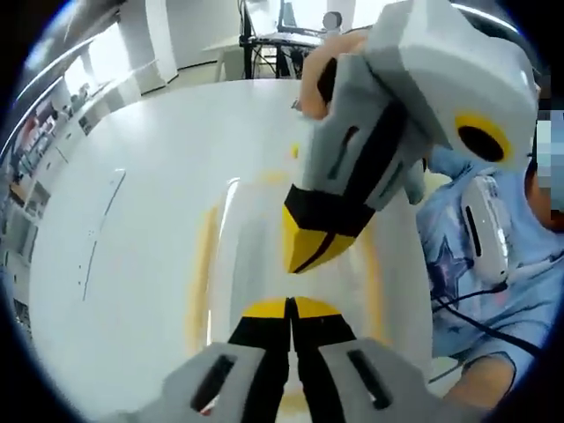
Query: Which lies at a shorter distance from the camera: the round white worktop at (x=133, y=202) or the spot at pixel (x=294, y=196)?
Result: The spot at pixel (x=294, y=196)
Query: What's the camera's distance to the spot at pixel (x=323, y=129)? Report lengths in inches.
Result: 2.8 in
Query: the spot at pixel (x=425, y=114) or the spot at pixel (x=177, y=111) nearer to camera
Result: The spot at pixel (x=425, y=114)
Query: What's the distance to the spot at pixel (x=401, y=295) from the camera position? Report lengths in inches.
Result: 7.5 in
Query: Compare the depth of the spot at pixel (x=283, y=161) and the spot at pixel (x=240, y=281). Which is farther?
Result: The spot at pixel (x=283, y=161)
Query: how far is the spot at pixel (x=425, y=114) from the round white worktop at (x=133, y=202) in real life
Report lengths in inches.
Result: 15.4 in
